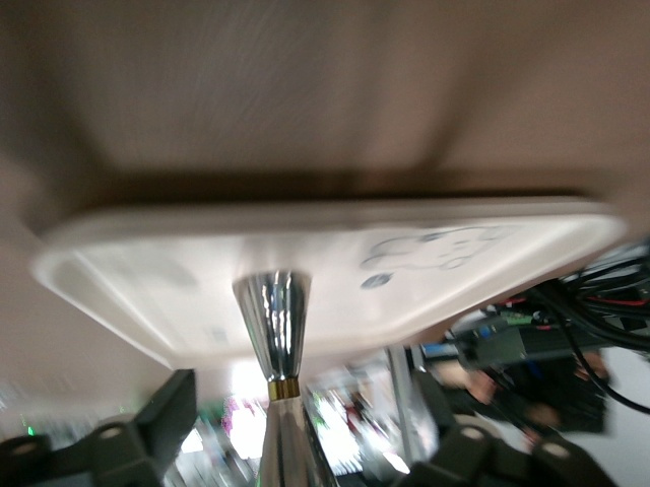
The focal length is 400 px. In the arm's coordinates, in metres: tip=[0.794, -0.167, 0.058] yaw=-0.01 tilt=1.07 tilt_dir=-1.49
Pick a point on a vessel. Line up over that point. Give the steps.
Vessel: pixel (272, 325)
Spot straight below the gripper: (283, 265)
Offset right in the image: about -0.012 m
Offset up in the image: about -0.019 m
Image right, in the arm's axes = (cos(yaw), sin(yaw)) = (cos(-0.01), sin(-0.01)) = (1.000, -0.010)
Image up, in the arm's axes = (-sin(yaw), cos(yaw)) = (0.010, 1.000)
Move = offset right * image right + offset up * image up = -0.012 * (1.000, -0.010) + (-0.019) * (0.010, 1.000) = (-0.012, -0.019) m
New position = tip + move = (0.794, -0.167) + (-0.012, -0.019) = (0.782, -0.186) m
Length of the move = sqrt((-0.012)^2 + (-0.019)^2) = 0.022 m
Lined up already (within 0.02 m)? 0.022 >= 0.02, so no
